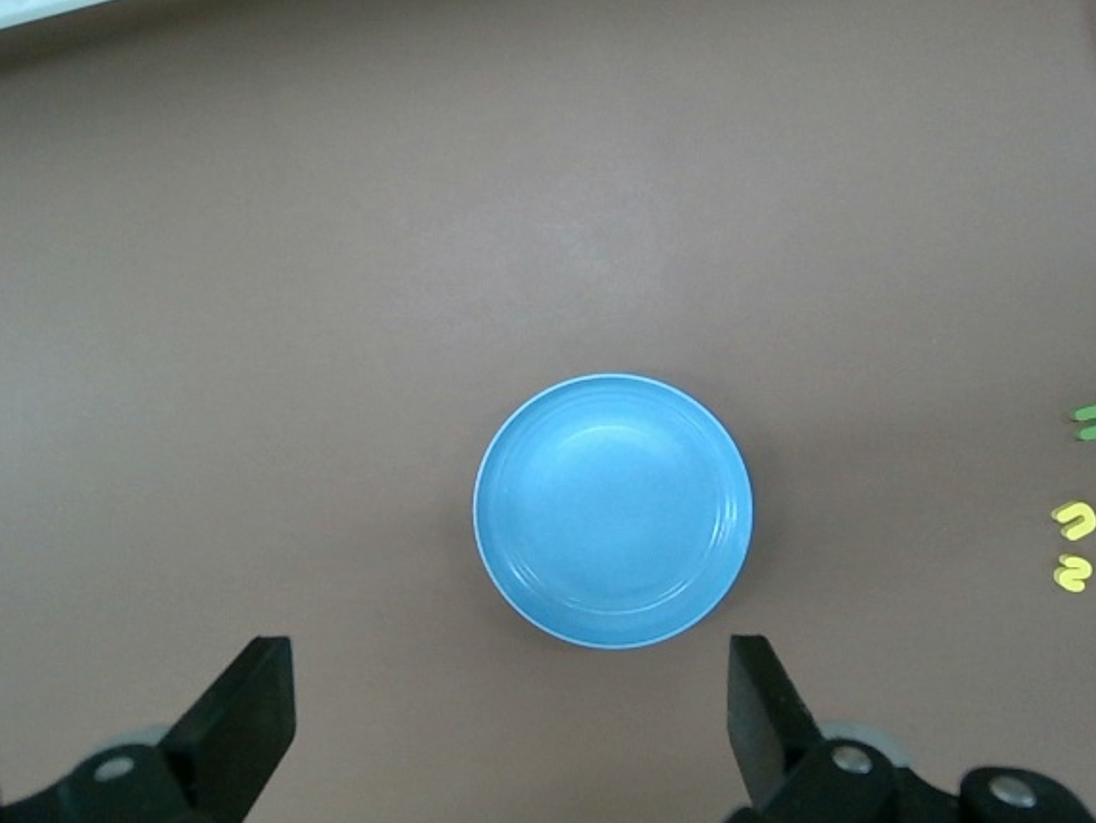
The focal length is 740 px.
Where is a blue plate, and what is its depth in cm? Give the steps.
Location: (615, 497)
Opposite edges: (516, 413), (710, 608)
Span in the image = √((710 - 516)² + (608 - 413)²) = 275 px
Physical span ≈ 19.5 cm
Depth = focal length × physical span / span in the image = 740 × 19.5 / 275 = 52.5 cm
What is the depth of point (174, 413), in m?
0.56
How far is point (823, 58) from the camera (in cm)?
52.6
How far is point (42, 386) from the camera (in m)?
0.57
